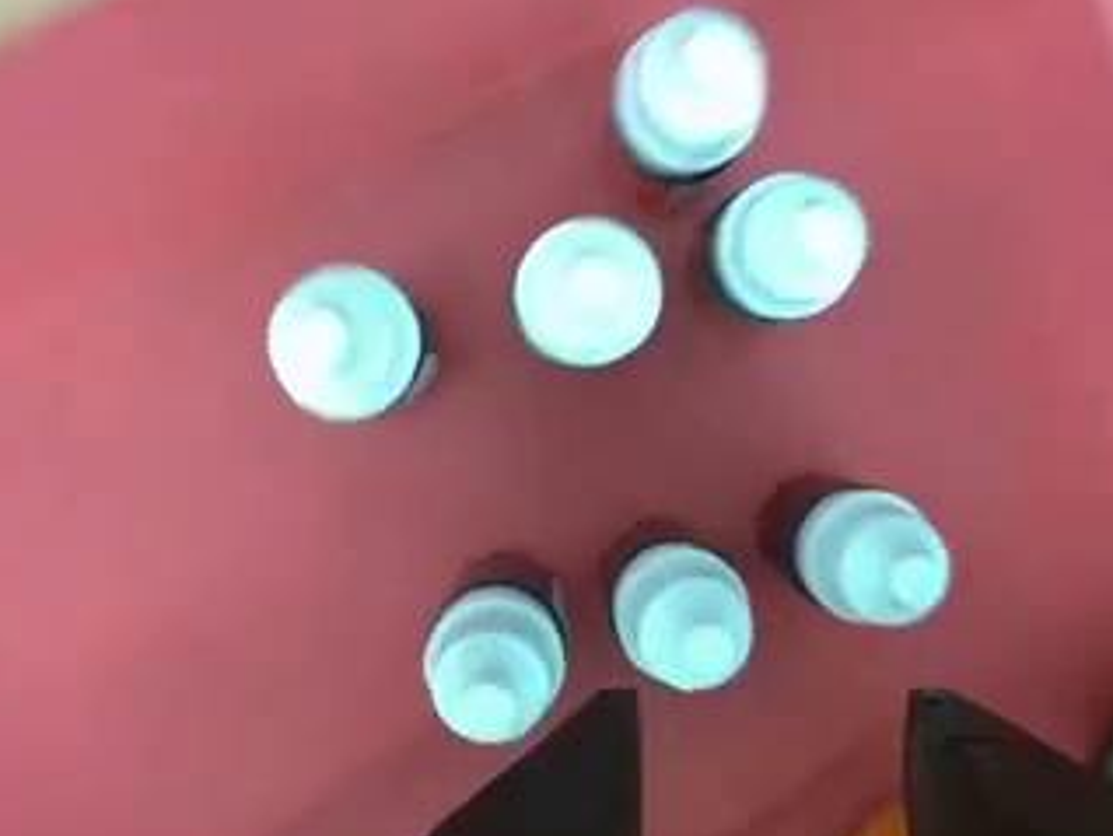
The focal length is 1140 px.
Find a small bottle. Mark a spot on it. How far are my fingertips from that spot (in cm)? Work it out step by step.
Where the fingertips would meet: at (797, 753), depth ≈ 10.9 cm
Small bottle: at (348, 341), depth ≈ 12.7 cm
Ahead = object depth - fingertip depth = 12.7 - 10.9 = 1.8 cm
Right of the fingertips ≈ -4.8 cm
Down from the fingertips ≈ -4.3 cm
Total distance = sqrt(ahead^2 + right^2 + down^2) = sqrt(1.8^2 + (-4.8)^2 + (-4.3)^2) = 6.7 cm
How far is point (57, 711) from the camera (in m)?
0.172
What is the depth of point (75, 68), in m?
0.157
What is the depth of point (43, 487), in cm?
16.6
